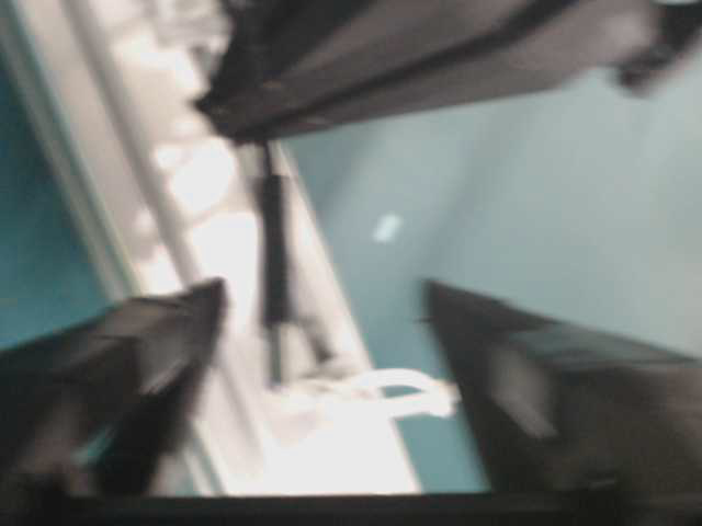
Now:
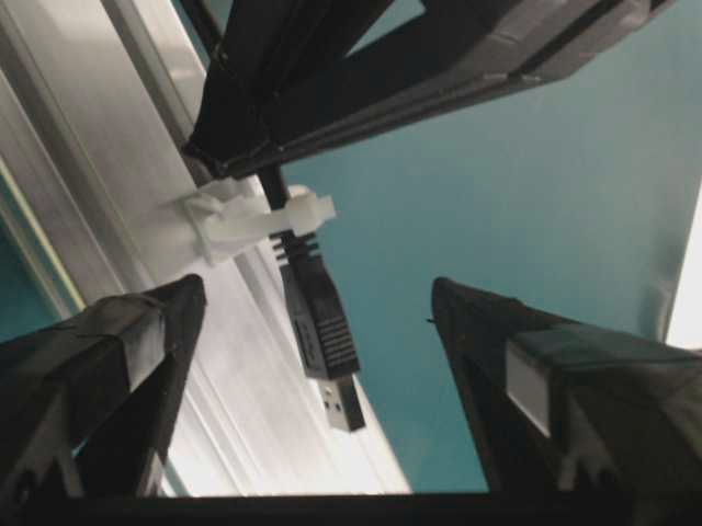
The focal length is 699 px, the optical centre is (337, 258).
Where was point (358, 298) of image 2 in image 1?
[425, 438]
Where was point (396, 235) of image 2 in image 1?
hidden
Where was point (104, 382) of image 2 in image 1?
on the gripper
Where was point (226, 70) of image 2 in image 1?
moved
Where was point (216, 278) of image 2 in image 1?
[317, 430]
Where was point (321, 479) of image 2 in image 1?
out of view
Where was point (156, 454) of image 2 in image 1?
on the gripper
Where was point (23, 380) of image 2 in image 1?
on the gripper
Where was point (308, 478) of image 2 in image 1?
out of view
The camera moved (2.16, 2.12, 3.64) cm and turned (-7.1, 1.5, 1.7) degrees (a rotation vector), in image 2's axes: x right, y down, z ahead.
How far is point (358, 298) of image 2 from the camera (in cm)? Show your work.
Match in image 1: (425, 438)
Lens distortion: small
Without the rotation = (425, 438) rotated by (7.1, -1.5, -1.7) degrees = (409, 345)
Disparity in x = 409 - 358 = 51 px
Pixels from centre = 409 - 337 = 72 px
Depth = (focal length · move right - pixels from centre · move ahead) / disparity = (699 · 2.16 - 72 · 3.64) / 51 = (1509.84 - 262.08) / 51 = 1247.76 / 51 = 24.5 cm
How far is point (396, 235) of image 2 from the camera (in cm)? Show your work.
Match in image 1: hidden, so can't triangulate
Depth by eye ≈ 26.0 cm
